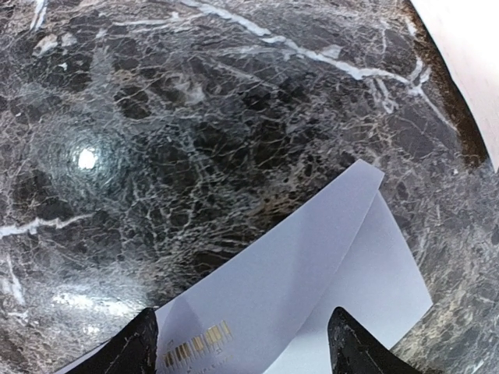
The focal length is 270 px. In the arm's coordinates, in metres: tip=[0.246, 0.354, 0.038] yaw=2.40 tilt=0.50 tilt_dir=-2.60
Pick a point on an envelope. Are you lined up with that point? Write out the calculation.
Envelope: pixel (255, 317)
Where the gripper would land: (243, 323)
Gap right in the image ≈ 0.004 m
Gap up in the image ≈ 0.003 m
Image right, in the arm's axes = (cos(yaw), sin(yaw)) = (cos(2.40), sin(2.40)) = (-0.737, 0.675)
Image up, in the arm's axes = (-sin(yaw), cos(yaw)) = (-0.675, -0.737)
Move = gap right × image right + gap up × image up = 0.004 × (-0.737, 0.675) + 0.003 × (-0.675, -0.737) = (-0.005, 0.000) m
New position = tip + move = (0.246, 0.354) + (-0.005, 0.000) = (0.241, 0.354) m
Length of the move = √((-0.005)² + 0.000²) = 0.005 m
Lined up (within 0.02 m)? 0.005 < 0.02, so yes
